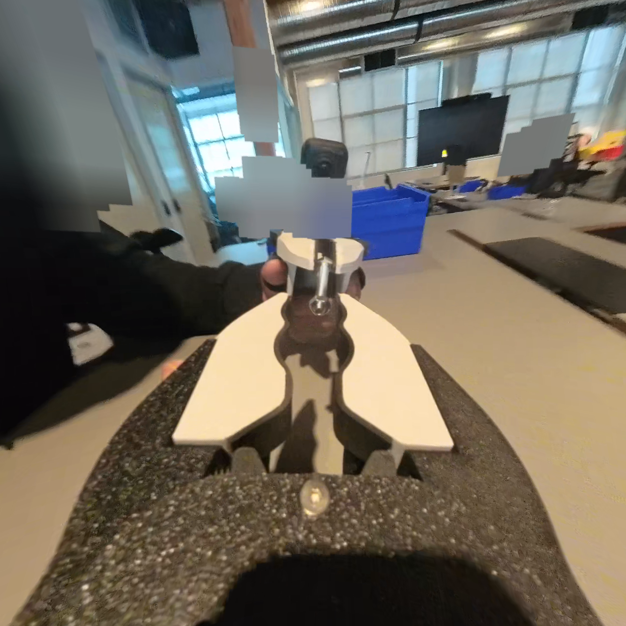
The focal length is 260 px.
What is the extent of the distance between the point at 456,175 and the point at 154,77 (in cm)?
376.4

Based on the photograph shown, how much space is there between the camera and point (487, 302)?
0.32 meters

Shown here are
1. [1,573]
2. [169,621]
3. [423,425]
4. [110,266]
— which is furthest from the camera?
[110,266]

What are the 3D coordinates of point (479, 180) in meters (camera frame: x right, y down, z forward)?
(2.106, -1.680, 3.329)

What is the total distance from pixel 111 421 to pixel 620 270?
0.61 metres

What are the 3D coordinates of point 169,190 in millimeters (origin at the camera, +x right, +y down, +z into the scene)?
(-1703, -1448, 3114)

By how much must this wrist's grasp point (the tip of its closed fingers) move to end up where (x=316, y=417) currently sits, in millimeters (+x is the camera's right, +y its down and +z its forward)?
(3, 96, 70)

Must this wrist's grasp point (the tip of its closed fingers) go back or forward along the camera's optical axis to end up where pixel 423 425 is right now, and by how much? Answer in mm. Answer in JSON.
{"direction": "back", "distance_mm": 78}

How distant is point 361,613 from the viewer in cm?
3.7

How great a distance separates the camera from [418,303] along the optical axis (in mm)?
340

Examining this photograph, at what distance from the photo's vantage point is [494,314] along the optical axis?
29.5 cm

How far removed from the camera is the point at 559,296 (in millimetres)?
309

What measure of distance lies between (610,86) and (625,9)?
1132mm

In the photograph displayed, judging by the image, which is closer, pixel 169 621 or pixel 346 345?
pixel 169 621

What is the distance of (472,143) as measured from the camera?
180.89 inches

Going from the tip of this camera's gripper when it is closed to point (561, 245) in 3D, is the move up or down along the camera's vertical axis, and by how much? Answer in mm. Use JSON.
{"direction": "up", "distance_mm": 98}

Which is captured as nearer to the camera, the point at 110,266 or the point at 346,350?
the point at 346,350

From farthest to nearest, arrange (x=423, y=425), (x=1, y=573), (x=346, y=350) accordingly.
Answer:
(x=1, y=573) > (x=346, y=350) > (x=423, y=425)

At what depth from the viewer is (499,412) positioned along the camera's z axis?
0.19 m

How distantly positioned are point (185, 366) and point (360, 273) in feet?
0.59

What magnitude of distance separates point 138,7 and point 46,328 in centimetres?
448.3

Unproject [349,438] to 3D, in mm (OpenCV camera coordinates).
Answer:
(10, 35, 73)

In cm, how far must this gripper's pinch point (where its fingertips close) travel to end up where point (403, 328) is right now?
18.8

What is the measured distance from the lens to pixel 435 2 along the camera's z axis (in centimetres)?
331.9

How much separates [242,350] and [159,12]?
15.570 feet

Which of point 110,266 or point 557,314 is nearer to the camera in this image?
point 557,314

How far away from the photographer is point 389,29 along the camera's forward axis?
12.705ft
